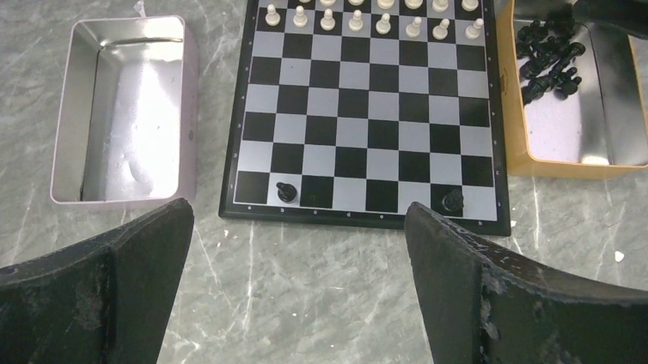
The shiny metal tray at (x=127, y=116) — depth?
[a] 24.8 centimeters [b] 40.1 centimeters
b
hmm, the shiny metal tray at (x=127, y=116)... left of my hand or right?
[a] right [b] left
b
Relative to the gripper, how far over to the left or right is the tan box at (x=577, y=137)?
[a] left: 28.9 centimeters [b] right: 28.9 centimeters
b
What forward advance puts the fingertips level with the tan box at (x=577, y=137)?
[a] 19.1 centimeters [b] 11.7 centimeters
a
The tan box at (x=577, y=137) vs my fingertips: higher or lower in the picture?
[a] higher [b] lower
a
